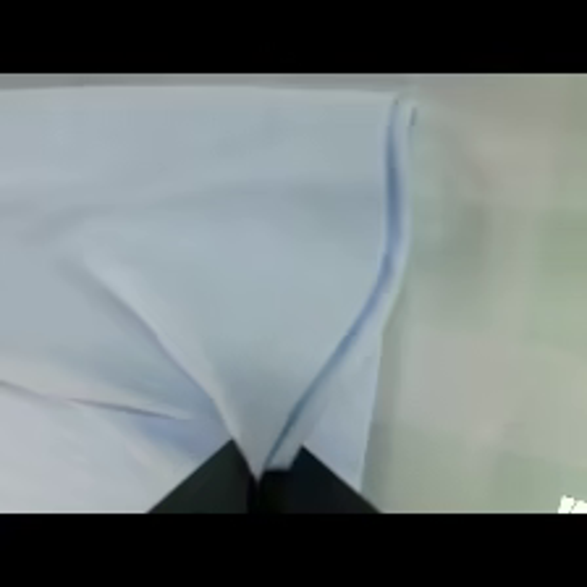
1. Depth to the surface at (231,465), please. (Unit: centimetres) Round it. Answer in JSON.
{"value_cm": 16}
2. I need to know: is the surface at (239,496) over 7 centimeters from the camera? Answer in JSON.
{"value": true}
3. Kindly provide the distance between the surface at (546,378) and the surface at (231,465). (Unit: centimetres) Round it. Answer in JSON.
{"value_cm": 11}
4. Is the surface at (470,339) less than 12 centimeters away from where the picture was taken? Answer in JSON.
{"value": false}
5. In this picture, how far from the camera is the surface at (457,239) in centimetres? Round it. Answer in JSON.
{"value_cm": 19}
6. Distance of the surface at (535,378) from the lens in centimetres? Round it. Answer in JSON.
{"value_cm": 20}
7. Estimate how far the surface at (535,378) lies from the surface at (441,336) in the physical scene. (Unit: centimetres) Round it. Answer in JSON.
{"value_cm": 3}
